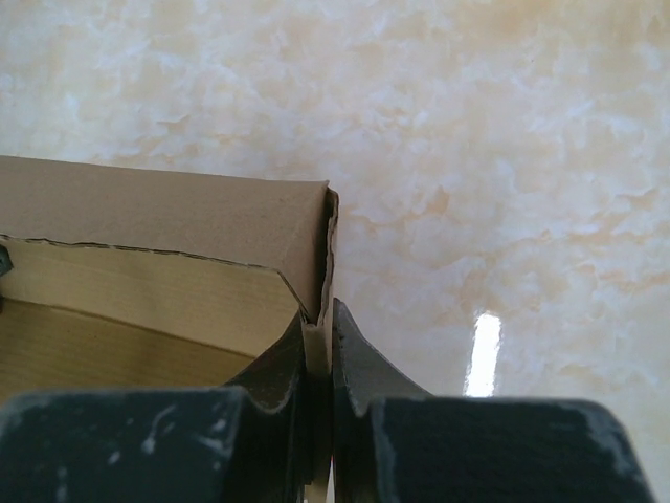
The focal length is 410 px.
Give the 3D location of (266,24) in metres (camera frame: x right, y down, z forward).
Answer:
(-0.055, -0.185, 0.328)

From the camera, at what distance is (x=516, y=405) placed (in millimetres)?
34

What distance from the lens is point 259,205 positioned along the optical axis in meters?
0.120

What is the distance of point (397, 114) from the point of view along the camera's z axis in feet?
1.015

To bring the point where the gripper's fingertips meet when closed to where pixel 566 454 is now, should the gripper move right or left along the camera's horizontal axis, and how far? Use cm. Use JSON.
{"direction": "right", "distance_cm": 2.2}

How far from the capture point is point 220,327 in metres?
0.166

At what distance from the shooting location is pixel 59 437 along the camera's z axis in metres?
0.032

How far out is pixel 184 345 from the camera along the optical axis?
0.177 meters

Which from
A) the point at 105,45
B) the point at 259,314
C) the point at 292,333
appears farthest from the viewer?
the point at 105,45

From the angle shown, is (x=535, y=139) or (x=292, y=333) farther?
(x=535, y=139)

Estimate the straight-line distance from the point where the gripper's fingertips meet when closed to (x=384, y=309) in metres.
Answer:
0.151

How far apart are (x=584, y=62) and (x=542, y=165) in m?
0.085

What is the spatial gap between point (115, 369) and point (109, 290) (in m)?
0.034

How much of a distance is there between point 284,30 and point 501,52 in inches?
6.68

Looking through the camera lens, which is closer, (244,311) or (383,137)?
(244,311)

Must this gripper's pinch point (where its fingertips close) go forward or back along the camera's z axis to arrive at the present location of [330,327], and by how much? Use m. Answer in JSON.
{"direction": "back", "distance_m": 0.033}

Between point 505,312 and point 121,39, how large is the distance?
0.374m

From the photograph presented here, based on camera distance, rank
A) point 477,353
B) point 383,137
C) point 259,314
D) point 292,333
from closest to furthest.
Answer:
point 292,333, point 259,314, point 477,353, point 383,137

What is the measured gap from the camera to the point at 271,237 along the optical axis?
0.359 ft

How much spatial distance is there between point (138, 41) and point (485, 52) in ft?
0.917

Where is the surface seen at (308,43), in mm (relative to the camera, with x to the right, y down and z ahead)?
(-21, -167, 323)

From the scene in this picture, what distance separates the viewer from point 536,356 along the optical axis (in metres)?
0.281

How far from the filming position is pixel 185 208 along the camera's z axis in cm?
12.0

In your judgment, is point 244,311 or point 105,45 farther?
point 105,45

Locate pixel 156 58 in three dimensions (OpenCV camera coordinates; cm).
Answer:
(-14.7, -16.2, 33.4)

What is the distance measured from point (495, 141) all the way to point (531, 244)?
7.9cm

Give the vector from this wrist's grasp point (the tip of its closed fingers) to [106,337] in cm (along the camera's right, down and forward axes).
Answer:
(-9.7, 1.6, 3.0)
